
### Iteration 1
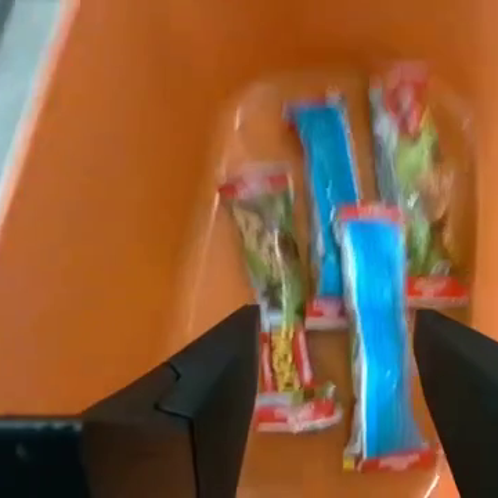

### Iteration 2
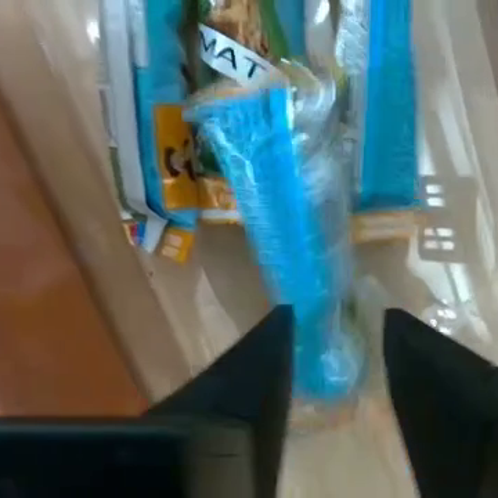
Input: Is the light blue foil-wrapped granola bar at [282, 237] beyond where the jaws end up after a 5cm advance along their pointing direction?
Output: No
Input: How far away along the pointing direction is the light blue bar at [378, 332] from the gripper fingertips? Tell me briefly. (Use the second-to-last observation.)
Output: 8.0cm in the pointing direction.
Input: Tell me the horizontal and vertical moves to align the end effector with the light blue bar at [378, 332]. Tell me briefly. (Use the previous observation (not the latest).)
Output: Jog 2.2cm right and 4.6cm down.
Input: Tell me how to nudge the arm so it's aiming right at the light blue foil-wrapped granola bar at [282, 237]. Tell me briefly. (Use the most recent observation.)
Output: It needs 1.7cm left and 1.5cm up.
